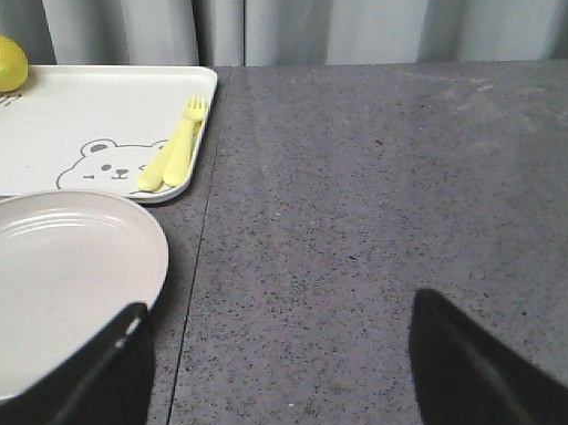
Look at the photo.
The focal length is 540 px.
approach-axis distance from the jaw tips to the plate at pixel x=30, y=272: 276 millimeters
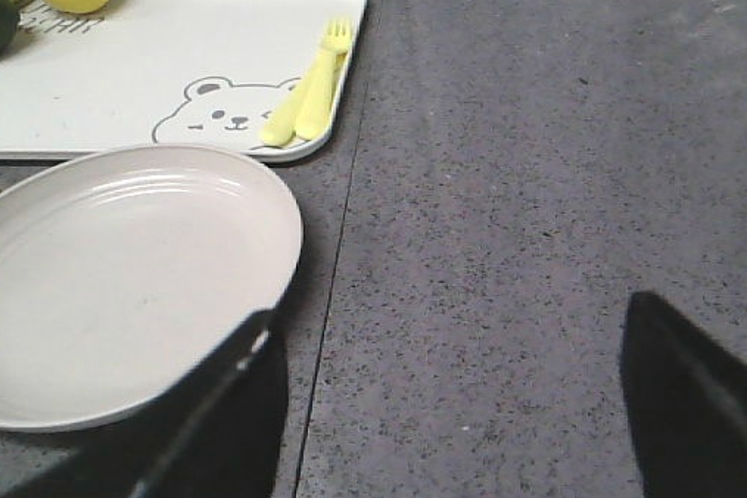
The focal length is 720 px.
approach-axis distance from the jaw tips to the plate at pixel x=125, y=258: 275 millimeters
